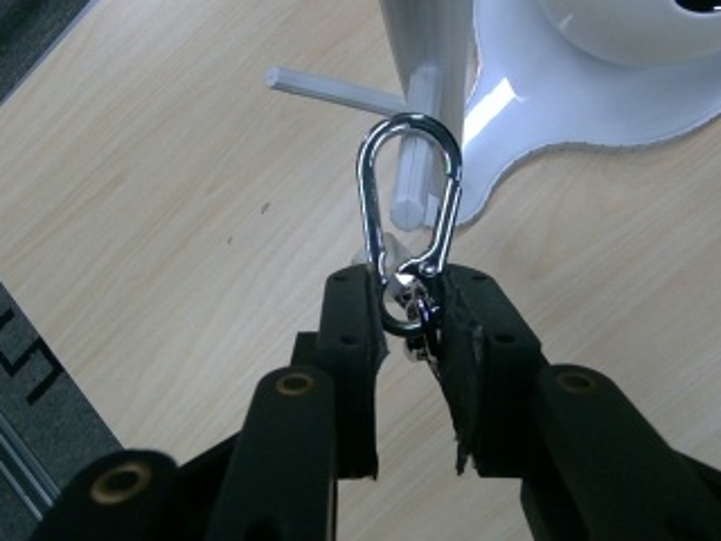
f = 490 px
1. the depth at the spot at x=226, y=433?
Looks like 33.4 centimetres.
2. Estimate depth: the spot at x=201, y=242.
Looks like 34.3 centimetres.
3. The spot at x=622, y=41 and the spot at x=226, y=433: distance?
That's roughly 33.0 centimetres.
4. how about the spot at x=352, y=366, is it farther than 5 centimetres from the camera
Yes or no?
yes
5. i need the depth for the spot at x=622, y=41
Looks like 23.9 centimetres.
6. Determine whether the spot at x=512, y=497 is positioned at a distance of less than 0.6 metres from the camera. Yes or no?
yes
